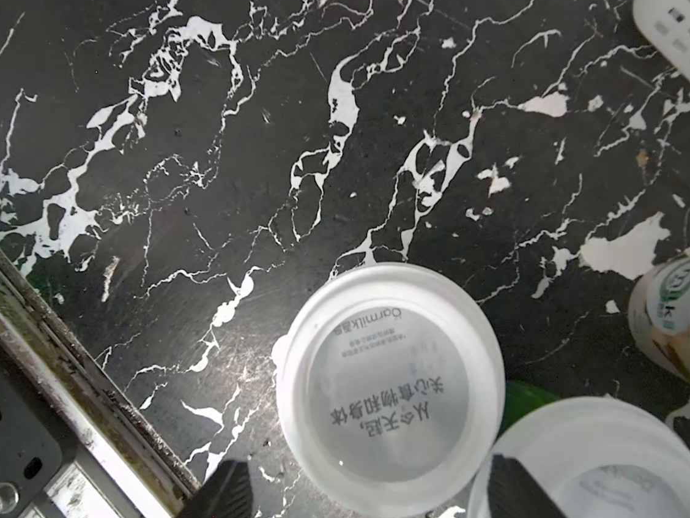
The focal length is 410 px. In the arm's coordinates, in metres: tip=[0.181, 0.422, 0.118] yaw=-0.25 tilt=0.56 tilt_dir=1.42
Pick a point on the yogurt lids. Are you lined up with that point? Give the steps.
Yogurt lids: at (388, 388)
Spot straight below the gripper: (378, 428)
Error right in the image ~ 0.002 m
Error up in the image ~ 0.012 m
Image right, in the arm's axes = (cos(yaw), sin(yaw)) = (cos(-0.25), sin(-0.25)) = (0.969, -0.247)
Image up, in the arm's axes = (-sin(yaw), cos(yaw)) = (0.247, 0.969)
Move = error right * image right + error up * image up = 0.002 * (0.969, -0.247) + 0.012 * (0.247, 0.969) = (0.005, 0.011) m
Goal = tip + move = (0.181, 0.422) + (0.005, 0.011) = (0.186, 0.433) m
Length of the move = sqrt(0.005**2 + 0.011**2) = 0.012 m
Lined up (within 0.02 m)? 0.012 < 0.02, so yes
